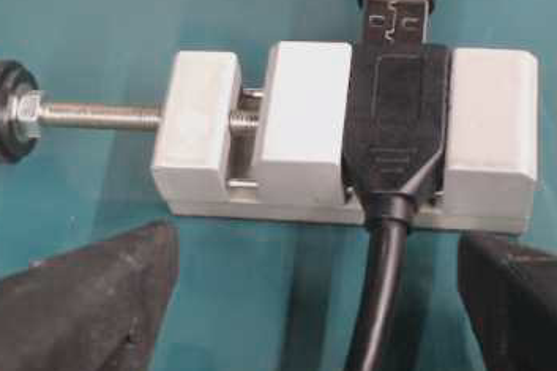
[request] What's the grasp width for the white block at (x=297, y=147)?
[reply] 1.4 cm.
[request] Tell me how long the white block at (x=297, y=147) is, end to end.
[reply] 2.9 cm.
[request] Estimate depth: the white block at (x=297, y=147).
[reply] 16.9 cm.
